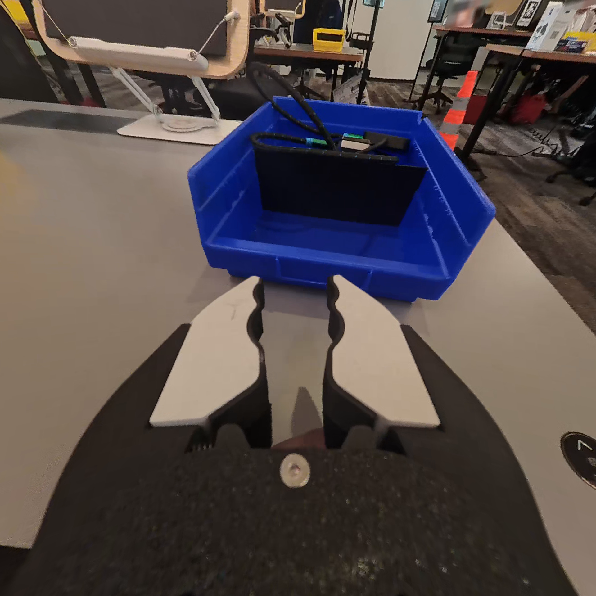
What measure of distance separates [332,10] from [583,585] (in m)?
4.51

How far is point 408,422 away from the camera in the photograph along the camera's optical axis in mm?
62

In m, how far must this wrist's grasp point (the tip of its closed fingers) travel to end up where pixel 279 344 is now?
0.08

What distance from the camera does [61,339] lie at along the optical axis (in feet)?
0.65

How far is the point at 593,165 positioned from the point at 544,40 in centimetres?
119.0

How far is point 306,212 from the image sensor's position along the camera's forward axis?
0.33 meters

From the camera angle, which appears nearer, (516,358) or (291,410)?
(291,410)

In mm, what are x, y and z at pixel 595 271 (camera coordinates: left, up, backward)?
(-1643, 148, -1383)

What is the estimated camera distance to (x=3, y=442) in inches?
5.91

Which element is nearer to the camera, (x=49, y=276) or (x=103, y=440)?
(x=103, y=440)

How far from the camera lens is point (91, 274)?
9.72 inches

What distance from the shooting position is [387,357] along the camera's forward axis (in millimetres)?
80

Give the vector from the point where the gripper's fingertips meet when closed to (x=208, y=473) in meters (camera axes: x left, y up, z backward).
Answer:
(0.017, -0.044, 0.095)

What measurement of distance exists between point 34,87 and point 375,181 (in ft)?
6.37

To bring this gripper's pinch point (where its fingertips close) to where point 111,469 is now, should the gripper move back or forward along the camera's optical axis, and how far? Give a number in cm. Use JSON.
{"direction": "back", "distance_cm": 9.1}

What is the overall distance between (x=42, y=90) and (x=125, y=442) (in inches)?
81.36

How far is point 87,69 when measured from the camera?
7.126 feet

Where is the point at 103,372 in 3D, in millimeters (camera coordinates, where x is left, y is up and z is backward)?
(142, -54, -182)

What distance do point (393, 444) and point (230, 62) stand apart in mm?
549

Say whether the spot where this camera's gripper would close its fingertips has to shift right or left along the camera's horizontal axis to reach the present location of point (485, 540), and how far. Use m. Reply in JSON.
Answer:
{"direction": "right", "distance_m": 0.031}

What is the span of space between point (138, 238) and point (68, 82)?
1.58m

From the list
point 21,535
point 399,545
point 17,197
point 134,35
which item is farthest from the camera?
point 134,35

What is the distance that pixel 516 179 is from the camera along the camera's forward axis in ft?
7.19

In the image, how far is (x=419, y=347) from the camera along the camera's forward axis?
0.08m

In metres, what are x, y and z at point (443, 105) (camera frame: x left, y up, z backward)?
(-2.348, 3.103, -4.029)

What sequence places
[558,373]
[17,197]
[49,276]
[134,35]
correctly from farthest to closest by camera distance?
1. [134,35]
2. [17,197]
3. [49,276]
4. [558,373]

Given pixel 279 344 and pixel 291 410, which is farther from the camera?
pixel 279 344
